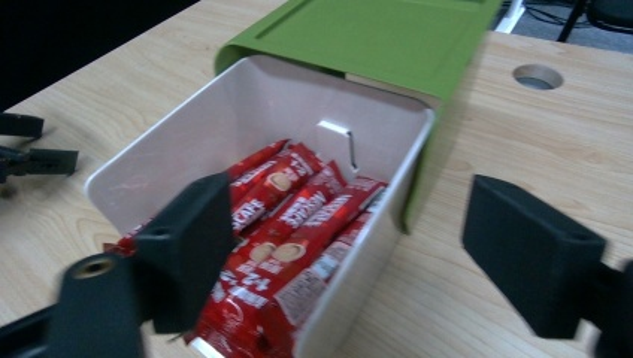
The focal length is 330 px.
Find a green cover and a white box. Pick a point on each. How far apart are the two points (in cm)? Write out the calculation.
Green cover: at (400, 42), depth ≈ 19.3 cm
White box: at (264, 103), depth ≈ 23.7 cm
Difference in the image plane ≈ 9.2 cm
Depth difference = 23.7 - 19.3 = 4.4 cm
Distance = √(difference in the image plane² + depth difference²) = √(9.2² + 4.4²) = 10.2 cm
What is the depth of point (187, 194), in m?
0.08
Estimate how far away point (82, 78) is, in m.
0.45
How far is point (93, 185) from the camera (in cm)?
16.3
